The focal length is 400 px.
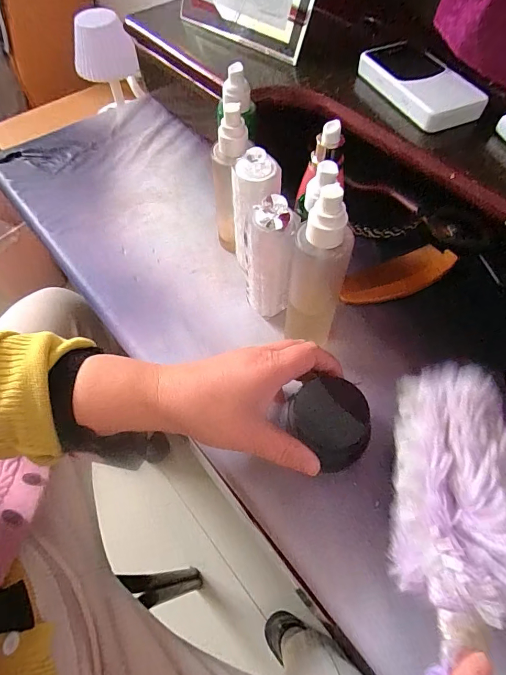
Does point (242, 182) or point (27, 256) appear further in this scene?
point (27, 256)

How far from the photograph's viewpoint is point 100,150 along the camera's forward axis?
1.892 ft

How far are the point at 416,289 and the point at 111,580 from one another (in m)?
0.450

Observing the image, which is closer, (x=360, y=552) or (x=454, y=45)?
(x=360, y=552)

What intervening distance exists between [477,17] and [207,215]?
0.326m

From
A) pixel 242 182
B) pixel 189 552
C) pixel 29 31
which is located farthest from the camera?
pixel 29 31

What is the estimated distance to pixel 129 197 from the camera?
1.708 ft

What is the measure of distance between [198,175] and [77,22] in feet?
1.798

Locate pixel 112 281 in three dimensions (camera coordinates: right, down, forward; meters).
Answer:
(-0.156, -0.062, 0.445)

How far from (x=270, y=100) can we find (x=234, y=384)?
35.9 centimetres

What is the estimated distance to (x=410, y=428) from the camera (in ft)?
0.840

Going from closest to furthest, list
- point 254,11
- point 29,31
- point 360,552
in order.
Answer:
point 360,552 < point 254,11 < point 29,31

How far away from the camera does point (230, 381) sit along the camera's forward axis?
274 mm

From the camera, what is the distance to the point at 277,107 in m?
0.466

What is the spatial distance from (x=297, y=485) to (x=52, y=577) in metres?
0.217

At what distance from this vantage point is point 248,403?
272 mm

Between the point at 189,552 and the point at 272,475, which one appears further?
the point at 189,552

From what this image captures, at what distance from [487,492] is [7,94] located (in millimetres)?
1456

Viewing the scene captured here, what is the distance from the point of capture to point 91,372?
0.266m

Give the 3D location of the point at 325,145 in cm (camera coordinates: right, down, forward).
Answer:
(6.4, -16.9, 35.4)

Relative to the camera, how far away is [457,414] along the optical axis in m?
0.259

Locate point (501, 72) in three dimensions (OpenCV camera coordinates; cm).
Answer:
(24.0, -25.6, 38.6)

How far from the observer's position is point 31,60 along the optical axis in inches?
43.27
